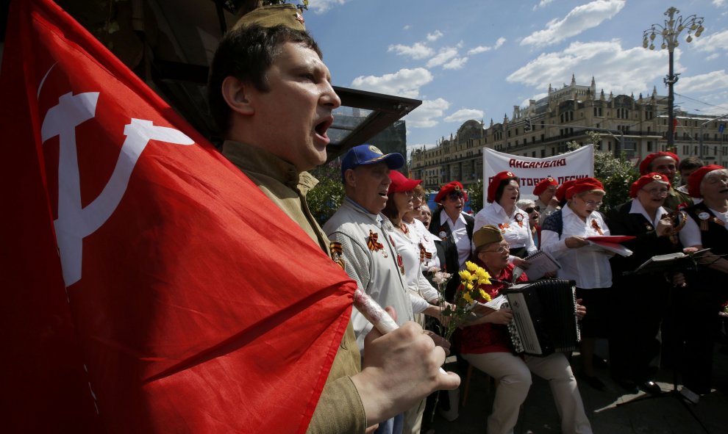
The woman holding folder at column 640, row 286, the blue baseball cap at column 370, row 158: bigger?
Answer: the woman holding folder
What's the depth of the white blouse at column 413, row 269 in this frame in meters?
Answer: about 2.33 metres
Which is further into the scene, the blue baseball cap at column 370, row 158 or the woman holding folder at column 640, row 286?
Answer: the woman holding folder
